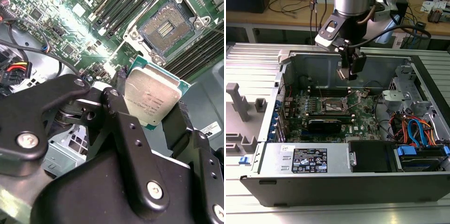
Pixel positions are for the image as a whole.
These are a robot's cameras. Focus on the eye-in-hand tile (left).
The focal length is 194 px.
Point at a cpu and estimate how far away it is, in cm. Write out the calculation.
Position in the image: (151, 99)
Opposite edges: (125, 80), (172, 108)
Span in the image = sqrt((172 - 125)**2 + (108 - 80)**2) = 55 px
True span ~ 4.3 cm
Distance = focal length * true span / span in the image = 194 * 4.3 / 55 = 15.2 cm
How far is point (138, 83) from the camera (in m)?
0.14
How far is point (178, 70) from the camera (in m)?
0.29
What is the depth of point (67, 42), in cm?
27.4
